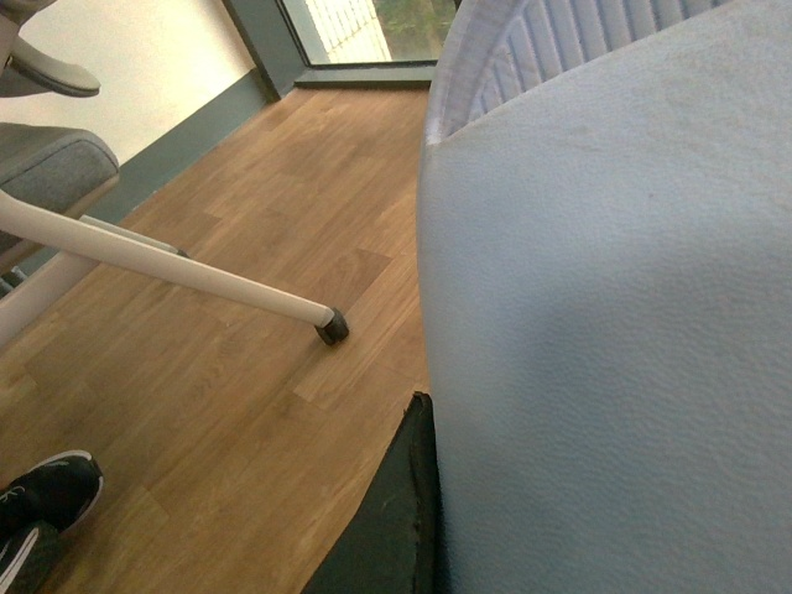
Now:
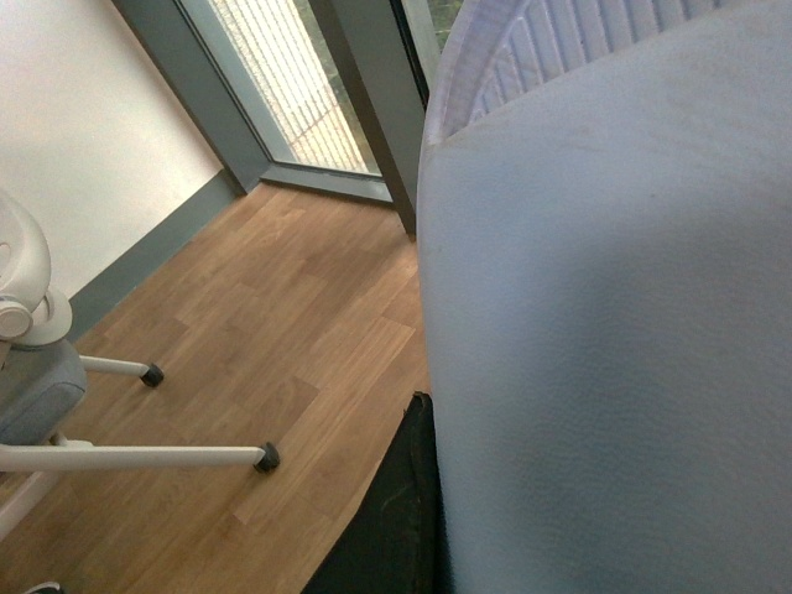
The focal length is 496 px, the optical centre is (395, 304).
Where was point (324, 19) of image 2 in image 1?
out of view
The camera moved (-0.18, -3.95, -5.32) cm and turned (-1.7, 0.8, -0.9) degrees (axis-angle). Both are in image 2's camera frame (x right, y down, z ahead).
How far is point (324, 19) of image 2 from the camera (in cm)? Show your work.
Match in image 1: out of view, so can't triangulate
Estimated depth ≈ 84.6 cm
